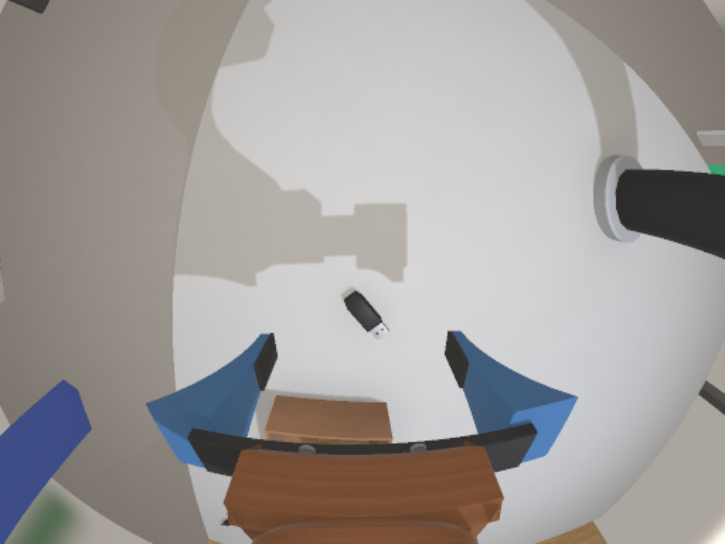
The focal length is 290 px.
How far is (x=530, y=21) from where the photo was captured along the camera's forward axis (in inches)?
6.44

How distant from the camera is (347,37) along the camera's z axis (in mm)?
170

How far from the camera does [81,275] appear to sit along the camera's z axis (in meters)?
0.97

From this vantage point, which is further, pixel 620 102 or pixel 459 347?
pixel 620 102

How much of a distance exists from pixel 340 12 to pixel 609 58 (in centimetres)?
29.2

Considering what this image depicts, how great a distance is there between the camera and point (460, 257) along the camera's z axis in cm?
21.9

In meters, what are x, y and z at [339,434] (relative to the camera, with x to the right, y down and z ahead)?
(-0.019, 0.131, 0.207)

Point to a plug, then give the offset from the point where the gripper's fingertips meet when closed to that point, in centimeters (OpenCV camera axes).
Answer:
[366,315], offset (0.3, -0.8, 6.1)

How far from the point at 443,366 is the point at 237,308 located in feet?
0.61

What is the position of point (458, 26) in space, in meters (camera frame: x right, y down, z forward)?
(0.080, -0.204, 0.168)

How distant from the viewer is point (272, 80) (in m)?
0.18

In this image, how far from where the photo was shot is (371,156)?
0.20 metres

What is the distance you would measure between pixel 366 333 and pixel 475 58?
9.74 inches

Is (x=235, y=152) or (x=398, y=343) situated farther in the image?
(x=398, y=343)

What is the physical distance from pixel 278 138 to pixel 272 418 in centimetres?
22.4

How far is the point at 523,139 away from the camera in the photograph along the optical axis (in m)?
0.20

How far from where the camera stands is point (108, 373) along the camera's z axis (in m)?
1.11

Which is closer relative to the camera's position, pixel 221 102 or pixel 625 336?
pixel 221 102
